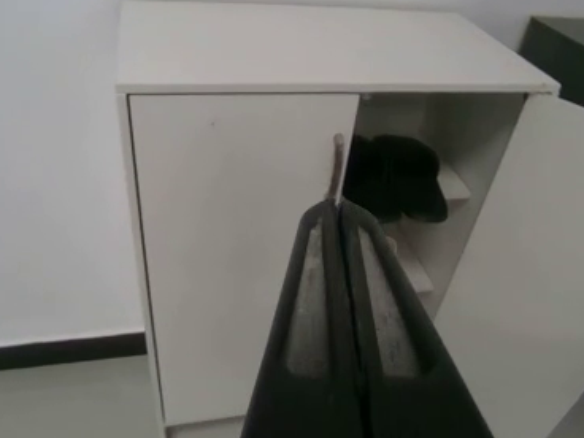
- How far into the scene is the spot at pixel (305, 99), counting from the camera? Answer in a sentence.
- The distance between the camera and the spot at pixel (305, 99) comes out to 0.554 meters.
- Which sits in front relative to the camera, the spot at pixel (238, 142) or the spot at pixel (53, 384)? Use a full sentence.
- In the comparison between the spot at pixel (238, 142) and the spot at pixel (53, 384), the closer to the camera is the spot at pixel (238, 142).
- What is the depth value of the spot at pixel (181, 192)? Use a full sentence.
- In camera coordinates, the spot at pixel (181, 192) has a depth of 0.578 meters.
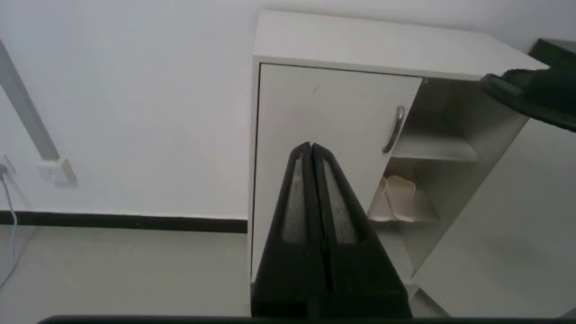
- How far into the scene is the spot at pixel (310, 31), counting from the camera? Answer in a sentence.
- The distance between the camera and the spot at pixel (310, 31) comes out to 0.517 meters.
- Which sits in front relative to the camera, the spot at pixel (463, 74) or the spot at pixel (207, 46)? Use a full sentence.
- In the comparison between the spot at pixel (463, 74) and the spot at pixel (207, 46), the closer to the camera is the spot at pixel (463, 74).
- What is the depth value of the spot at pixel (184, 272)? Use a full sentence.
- In camera coordinates, the spot at pixel (184, 272) has a depth of 0.952 meters.
